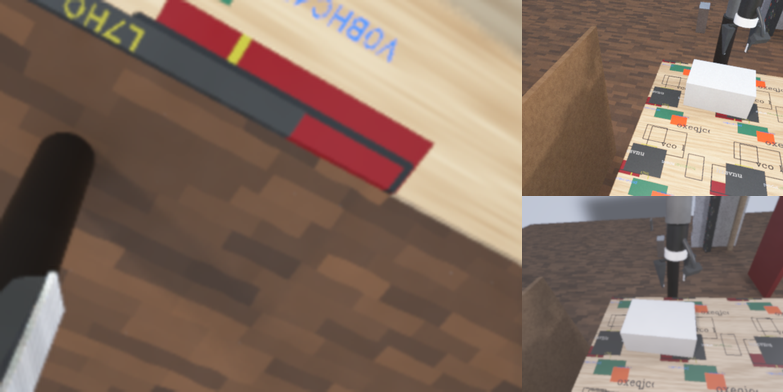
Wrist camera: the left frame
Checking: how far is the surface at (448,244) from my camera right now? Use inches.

46.4

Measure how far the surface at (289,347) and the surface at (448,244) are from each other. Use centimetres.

34.5

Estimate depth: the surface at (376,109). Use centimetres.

18.0

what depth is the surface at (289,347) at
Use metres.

1.274

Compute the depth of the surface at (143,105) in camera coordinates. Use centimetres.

101.5

